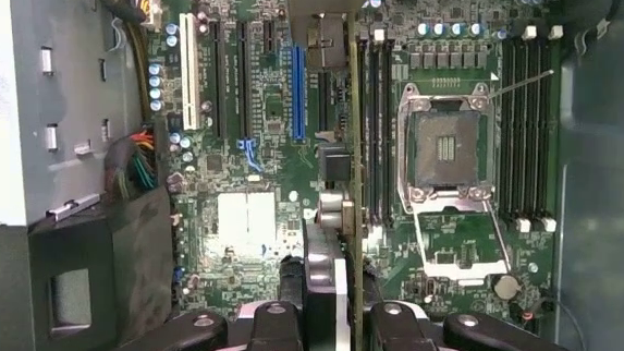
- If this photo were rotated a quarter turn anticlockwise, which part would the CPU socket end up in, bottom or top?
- top
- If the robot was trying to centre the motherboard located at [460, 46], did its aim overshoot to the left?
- yes
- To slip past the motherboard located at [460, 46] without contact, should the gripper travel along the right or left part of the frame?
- left
